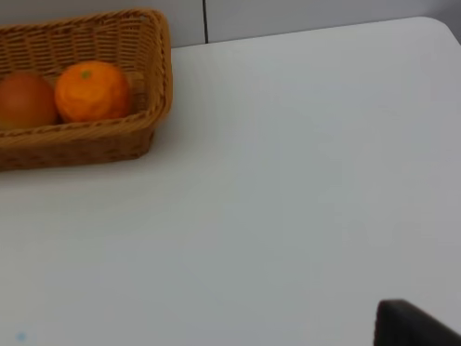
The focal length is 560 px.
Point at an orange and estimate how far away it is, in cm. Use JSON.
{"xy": [92, 87], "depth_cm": 55.0}
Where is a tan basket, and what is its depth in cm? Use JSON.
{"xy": [131, 38], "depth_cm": 64.7}
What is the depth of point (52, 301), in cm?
45.7
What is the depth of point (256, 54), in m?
0.663
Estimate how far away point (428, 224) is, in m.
0.466
